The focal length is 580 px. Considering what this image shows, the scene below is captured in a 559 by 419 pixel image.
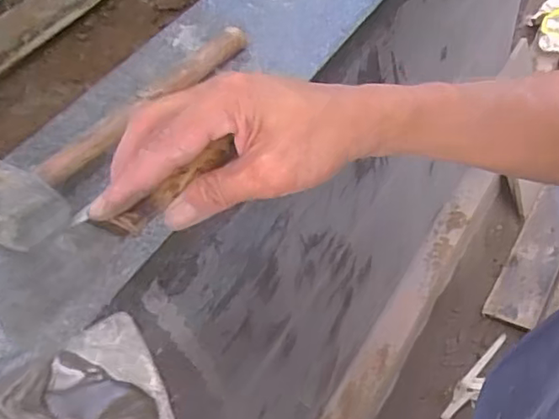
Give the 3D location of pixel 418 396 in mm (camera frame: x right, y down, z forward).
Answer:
(407, 538, 1674)

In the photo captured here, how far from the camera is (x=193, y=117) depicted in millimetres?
330

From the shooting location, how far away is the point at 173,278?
657 millimetres

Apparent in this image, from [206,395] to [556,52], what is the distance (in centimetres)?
189.1

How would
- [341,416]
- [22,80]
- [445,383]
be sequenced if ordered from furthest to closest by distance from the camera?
[445,383] > [341,416] > [22,80]

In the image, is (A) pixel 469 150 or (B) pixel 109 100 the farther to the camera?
(B) pixel 109 100

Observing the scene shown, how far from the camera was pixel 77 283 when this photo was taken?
31.7 centimetres

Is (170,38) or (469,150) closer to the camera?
(469,150)

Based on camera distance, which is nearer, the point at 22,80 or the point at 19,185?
the point at 19,185

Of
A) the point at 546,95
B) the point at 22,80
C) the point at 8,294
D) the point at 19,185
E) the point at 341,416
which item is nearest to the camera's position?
the point at 8,294

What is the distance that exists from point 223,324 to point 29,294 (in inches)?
19.02

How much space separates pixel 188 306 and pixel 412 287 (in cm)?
100.7

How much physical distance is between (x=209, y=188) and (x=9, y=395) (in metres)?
0.157

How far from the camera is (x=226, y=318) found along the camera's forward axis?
2.583ft

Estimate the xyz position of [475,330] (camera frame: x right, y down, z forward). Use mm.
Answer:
(618, 384, 1779)

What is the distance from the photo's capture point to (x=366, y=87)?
36.2 cm

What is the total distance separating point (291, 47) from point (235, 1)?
110mm

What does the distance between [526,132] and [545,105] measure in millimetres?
22

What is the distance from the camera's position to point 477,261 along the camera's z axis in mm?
1915

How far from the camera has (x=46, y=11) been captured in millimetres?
963

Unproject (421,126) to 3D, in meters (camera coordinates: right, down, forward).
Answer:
(0.089, -0.052, 0.352)

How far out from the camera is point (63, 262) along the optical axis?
331mm

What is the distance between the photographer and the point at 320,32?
743 mm
